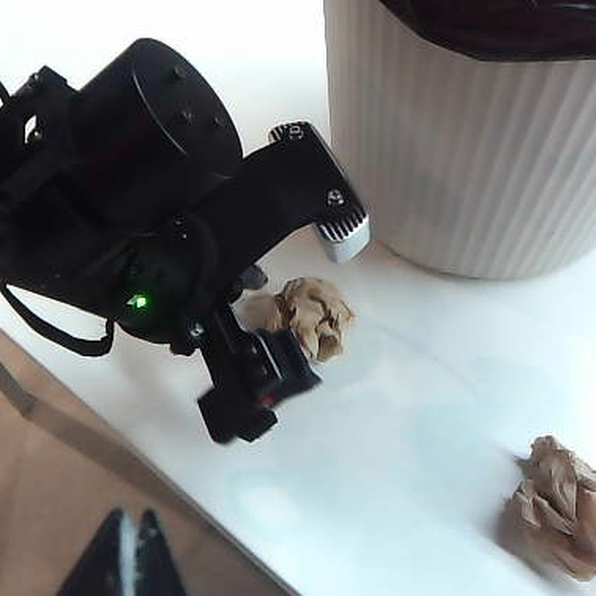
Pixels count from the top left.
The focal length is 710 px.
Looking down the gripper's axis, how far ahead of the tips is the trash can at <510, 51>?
about 21.7 centimetres
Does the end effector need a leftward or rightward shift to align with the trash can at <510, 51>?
right
